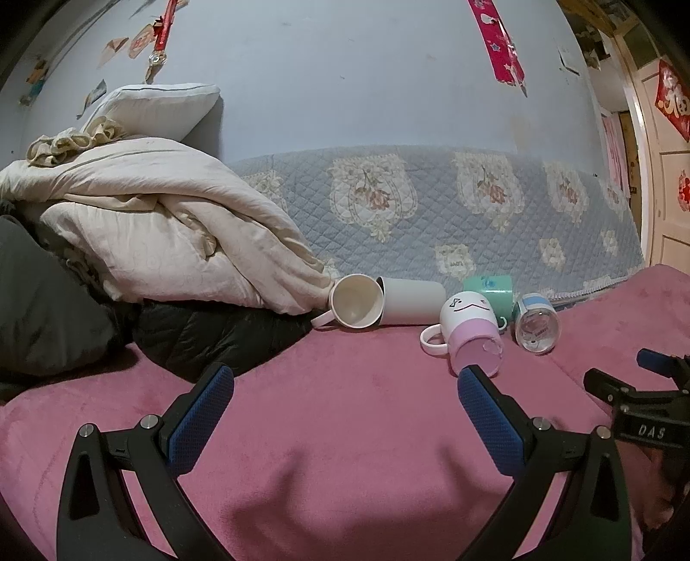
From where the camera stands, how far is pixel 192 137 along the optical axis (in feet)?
1.976

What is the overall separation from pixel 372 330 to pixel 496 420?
337mm

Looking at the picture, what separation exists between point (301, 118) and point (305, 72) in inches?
6.23

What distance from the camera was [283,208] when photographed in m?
0.567

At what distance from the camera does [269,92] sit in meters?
0.573

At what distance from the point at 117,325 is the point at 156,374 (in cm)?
10.7

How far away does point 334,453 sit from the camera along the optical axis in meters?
0.179

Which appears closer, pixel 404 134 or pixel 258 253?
pixel 258 253

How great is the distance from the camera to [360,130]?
602mm

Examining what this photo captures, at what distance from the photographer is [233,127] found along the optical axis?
0.603m

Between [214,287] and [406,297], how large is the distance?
0.276 meters

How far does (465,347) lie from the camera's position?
10.13 inches

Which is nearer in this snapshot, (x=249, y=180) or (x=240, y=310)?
(x=240, y=310)

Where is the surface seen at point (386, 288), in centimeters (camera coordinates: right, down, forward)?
(6.5, -0.1, 40.4)

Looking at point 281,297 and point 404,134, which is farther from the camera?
point 404,134

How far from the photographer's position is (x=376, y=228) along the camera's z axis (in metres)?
0.559

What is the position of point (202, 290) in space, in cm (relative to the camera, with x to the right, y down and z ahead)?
(-16.0, 0.2, 27.2)
